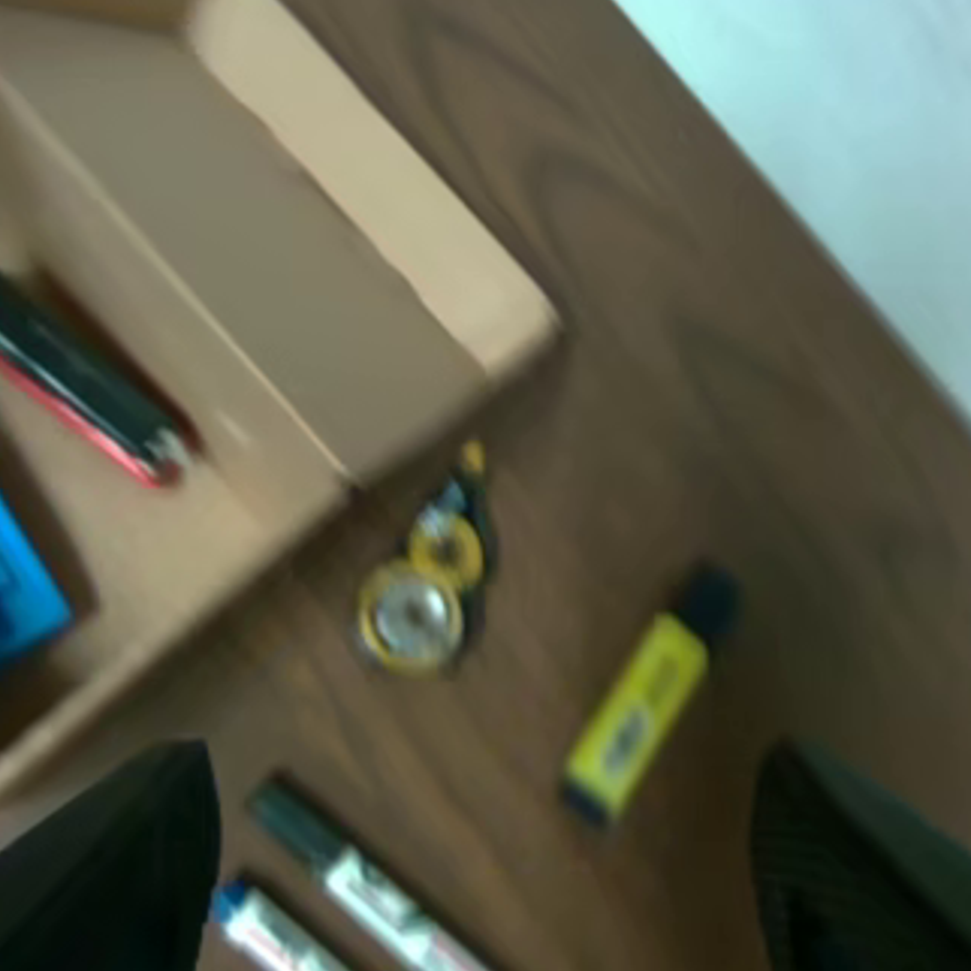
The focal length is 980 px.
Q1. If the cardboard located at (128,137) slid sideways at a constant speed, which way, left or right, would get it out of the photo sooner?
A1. left

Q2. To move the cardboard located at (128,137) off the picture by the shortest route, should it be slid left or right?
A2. left

